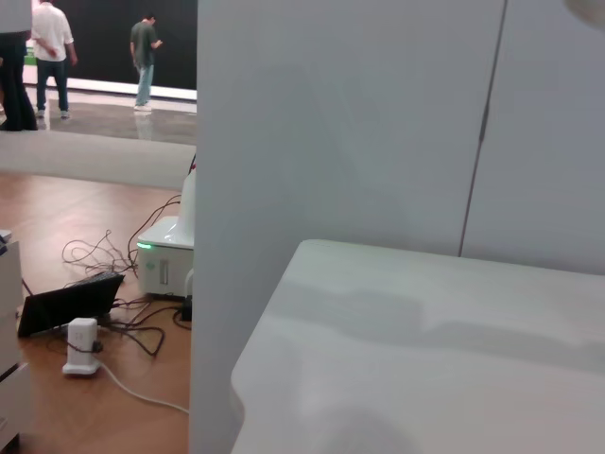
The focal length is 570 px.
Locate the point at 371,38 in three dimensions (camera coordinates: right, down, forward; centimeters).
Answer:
(7.6, -23.5, 70.8)

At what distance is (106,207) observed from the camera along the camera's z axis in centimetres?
283.4

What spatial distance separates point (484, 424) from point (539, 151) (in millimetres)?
419

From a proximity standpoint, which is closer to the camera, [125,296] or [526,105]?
[526,105]

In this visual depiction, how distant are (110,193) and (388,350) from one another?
2.779m

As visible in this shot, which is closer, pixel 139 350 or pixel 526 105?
pixel 526 105

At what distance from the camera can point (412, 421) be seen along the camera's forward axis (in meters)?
0.426

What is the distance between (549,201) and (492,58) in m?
0.201

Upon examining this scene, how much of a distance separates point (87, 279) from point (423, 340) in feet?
5.511

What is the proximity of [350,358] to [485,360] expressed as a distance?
4.90 inches

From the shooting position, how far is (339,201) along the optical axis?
780 millimetres

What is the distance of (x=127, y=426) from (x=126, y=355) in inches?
12.39

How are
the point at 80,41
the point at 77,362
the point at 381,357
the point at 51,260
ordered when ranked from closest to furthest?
the point at 381,357 < the point at 77,362 < the point at 51,260 < the point at 80,41

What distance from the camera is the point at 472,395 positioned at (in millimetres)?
466

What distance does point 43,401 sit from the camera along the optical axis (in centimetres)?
143.4

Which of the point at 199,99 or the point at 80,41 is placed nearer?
the point at 199,99

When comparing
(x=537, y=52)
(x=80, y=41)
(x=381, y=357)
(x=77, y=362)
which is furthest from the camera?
(x=80, y=41)

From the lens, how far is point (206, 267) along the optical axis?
83.9cm

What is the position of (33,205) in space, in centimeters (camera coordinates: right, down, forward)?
(-131.4, -11.2, 275.7)

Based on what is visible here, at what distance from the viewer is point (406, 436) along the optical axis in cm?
41.0

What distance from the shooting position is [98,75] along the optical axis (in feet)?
17.126

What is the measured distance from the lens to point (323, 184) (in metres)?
0.775

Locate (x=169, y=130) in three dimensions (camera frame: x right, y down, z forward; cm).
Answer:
(-109.9, -78.2, 453.2)
